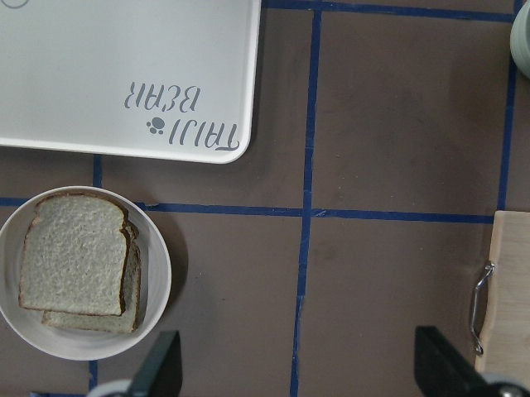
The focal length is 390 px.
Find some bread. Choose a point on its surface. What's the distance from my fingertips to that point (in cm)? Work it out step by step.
Where the fingertips would meet: pixel (294, 337), depth ≈ 16.0 cm
Bread: pixel (78, 237), depth ≈ 40.4 cm
Forward = object depth - fingertip depth = 40.4 - 16.0 = 24.4 cm
Right of the fingertips ≈ -20.9 cm
Down from the fingertips ≈ -1.6 cm
Total distance = √(forward² + right² + down²) = √(24.4² + (-20.9)² + (-1.6)²) = 32.2 cm
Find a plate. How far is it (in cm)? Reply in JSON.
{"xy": [60, 342], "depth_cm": 44.2}
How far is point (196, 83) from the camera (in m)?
0.436
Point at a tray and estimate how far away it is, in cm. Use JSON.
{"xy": [126, 78], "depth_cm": 43.3}
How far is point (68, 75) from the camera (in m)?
0.430
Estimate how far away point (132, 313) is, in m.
0.435
